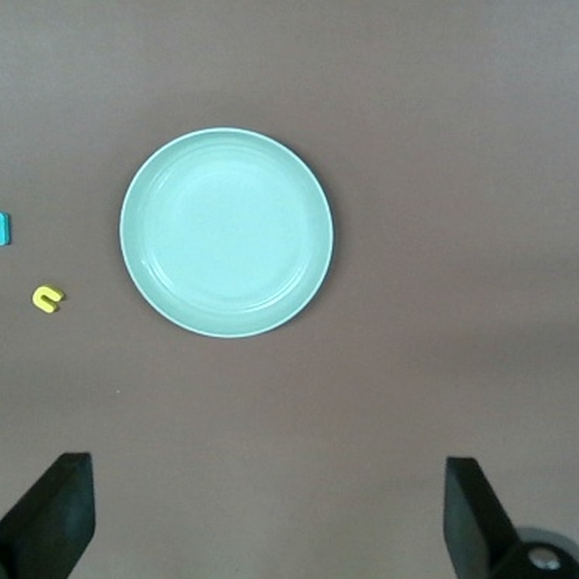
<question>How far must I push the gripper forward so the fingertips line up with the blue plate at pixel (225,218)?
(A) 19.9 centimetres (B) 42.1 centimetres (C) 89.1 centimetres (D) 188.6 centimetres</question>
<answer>B</answer>
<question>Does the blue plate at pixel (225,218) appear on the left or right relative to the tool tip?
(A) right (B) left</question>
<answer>B</answer>
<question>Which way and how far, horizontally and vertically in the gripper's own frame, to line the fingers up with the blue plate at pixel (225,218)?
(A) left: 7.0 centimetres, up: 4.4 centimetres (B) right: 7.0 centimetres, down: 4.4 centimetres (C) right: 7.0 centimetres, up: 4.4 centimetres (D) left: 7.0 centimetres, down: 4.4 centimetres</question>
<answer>A</answer>
